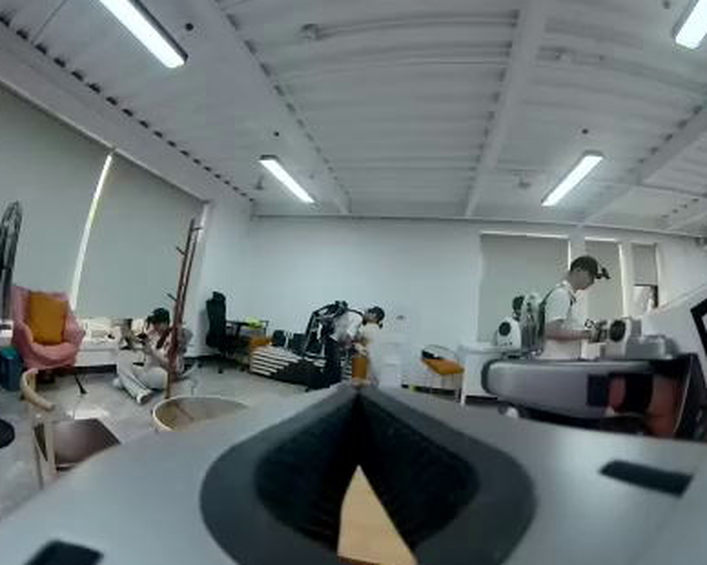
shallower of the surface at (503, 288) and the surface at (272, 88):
The surface at (272, 88).
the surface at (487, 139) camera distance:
2.21 metres.
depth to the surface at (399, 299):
4.08 metres.
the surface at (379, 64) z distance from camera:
1.60 metres.
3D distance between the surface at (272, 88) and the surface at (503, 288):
3.87 metres.
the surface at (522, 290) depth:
3.74 metres.
